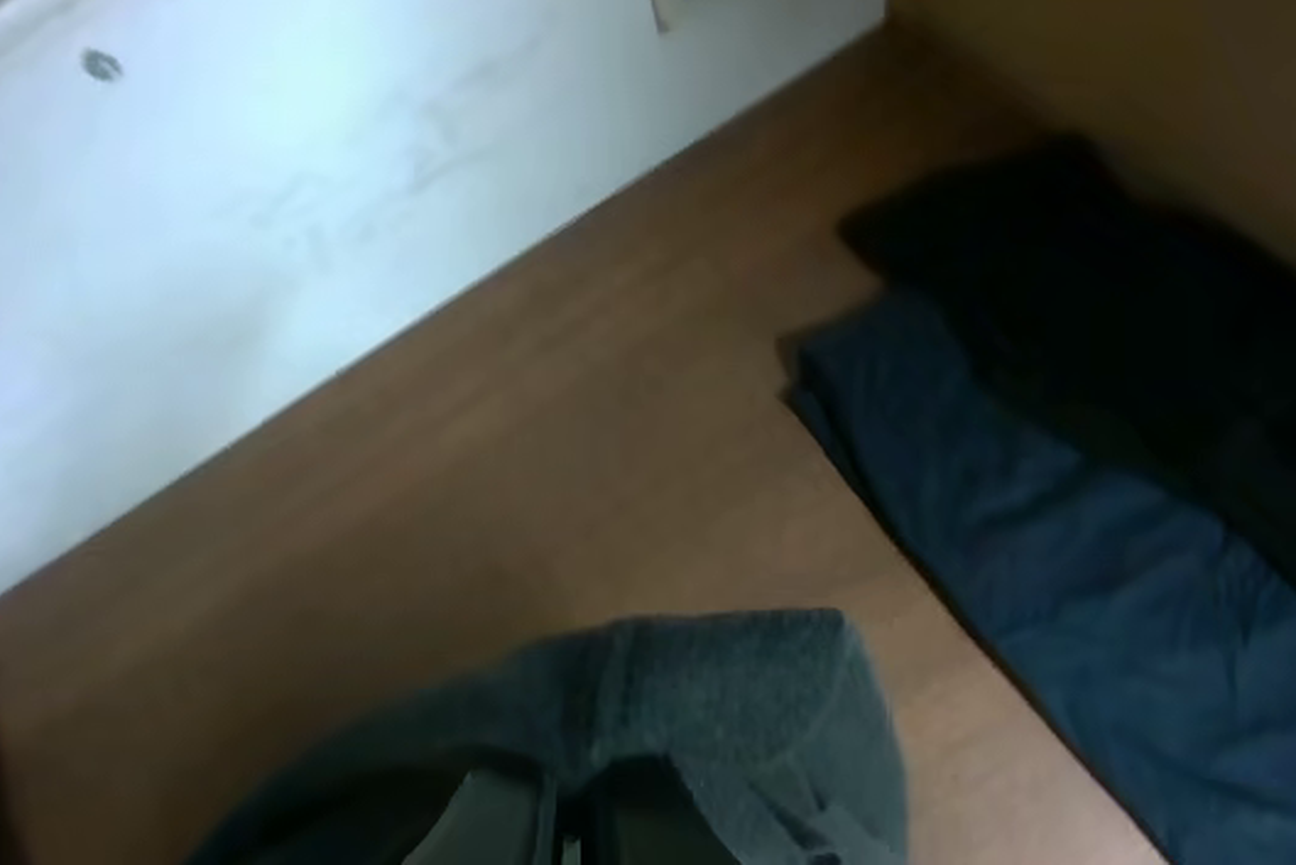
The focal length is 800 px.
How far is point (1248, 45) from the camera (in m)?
0.46
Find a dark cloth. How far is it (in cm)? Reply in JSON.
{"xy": [1145, 334], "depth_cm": 53.0}
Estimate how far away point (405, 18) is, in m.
0.52
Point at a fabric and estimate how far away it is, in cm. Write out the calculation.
Pixel: (1182, 667)
Edges: (1007, 667), (1191, 505)
Span in the image = sqrt((1191 - 1007)^2 + (667 - 505)^2) = 245 px
True span ≈ 15.5 cm
Depth = focal length * true span / span in the image = 800 * 15.5 / 245 = 50.6 cm
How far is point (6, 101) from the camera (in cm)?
44.8
